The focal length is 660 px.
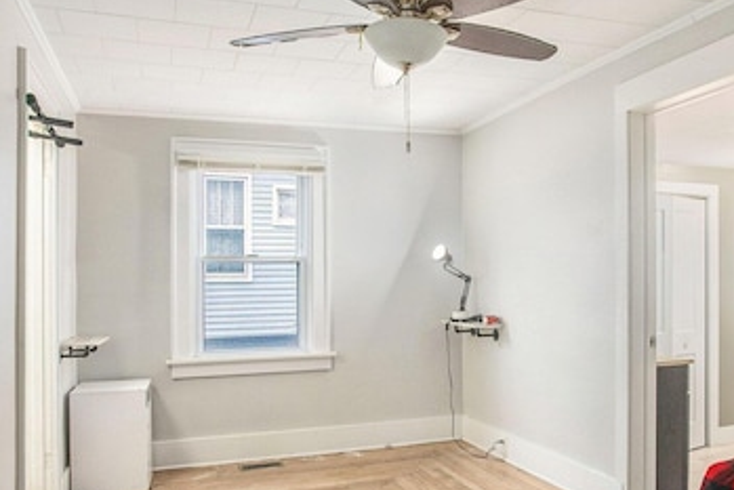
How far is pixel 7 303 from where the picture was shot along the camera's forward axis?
8.27ft

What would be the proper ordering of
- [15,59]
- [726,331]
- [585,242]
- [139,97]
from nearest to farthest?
[15,59] → [585,242] → [139,97] → [726,331]

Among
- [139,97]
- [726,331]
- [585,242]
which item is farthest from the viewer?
[726,331]

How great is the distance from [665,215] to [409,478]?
2.77 metres

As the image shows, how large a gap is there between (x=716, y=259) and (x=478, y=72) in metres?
2.81

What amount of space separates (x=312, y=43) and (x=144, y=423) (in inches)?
93.0

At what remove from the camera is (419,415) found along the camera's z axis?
193 inches

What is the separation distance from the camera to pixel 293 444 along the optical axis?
4657mm

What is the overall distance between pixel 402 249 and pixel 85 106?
2263mm

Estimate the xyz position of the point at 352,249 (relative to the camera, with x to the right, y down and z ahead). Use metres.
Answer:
(-0.09, 0.04, 4.87)

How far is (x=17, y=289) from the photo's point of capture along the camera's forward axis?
264cm

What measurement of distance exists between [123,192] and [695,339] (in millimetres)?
4297

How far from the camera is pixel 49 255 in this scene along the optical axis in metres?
3.57

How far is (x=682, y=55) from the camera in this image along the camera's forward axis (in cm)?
286

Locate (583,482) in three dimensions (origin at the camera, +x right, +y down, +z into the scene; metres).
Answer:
(1.20, 1.31, 3.47)

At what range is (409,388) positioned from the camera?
491 centimetres

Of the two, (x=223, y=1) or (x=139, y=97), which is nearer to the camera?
(x=223, y=1)

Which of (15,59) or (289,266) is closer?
(15,59)

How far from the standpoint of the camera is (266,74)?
3692 mm

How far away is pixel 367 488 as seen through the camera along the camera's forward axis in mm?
3840

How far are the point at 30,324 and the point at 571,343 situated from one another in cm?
283

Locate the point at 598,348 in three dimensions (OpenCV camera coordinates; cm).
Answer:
(125, 56, 343)

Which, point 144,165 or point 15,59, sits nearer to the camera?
point 15,59
